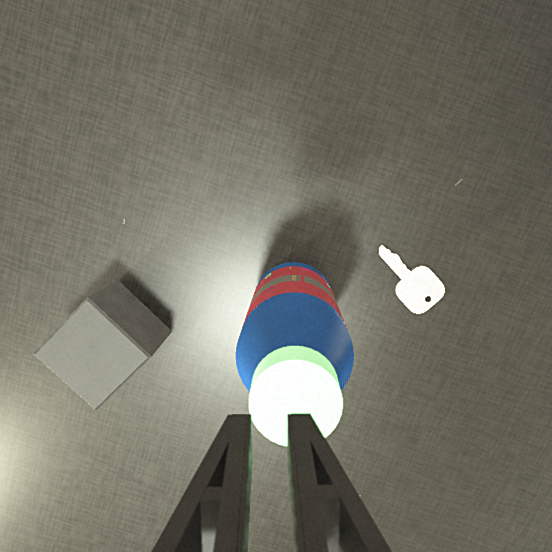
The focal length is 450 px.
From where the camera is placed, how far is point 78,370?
0.24m

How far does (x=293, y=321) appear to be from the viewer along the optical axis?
17.0 cm

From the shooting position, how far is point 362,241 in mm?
269

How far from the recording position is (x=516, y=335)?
0.28m

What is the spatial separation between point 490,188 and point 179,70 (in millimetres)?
188

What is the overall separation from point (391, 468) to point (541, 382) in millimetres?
109

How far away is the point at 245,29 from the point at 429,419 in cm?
25.7

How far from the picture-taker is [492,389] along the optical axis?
0.932 ft

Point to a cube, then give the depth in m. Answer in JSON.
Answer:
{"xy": [103, 343], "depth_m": 0.238}

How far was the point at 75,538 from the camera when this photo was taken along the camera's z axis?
1.032ft

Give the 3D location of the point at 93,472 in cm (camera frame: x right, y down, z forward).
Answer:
(-12.2, 13.2, 30.4)

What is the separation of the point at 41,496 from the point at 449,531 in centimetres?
27.7

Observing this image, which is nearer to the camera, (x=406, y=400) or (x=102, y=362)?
(x=102, y=362)

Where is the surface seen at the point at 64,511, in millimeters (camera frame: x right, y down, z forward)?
(-145, 161, 311)

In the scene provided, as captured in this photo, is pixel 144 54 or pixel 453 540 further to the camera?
pixel 453 540

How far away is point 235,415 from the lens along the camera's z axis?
4.03 inches

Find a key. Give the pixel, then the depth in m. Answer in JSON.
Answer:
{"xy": [414, 283], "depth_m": 0.269}

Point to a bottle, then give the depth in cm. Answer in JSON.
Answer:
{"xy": [294, 351], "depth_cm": 15.0}

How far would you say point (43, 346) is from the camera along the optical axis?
0.787 feet

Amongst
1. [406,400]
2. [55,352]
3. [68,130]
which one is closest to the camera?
[55,352]
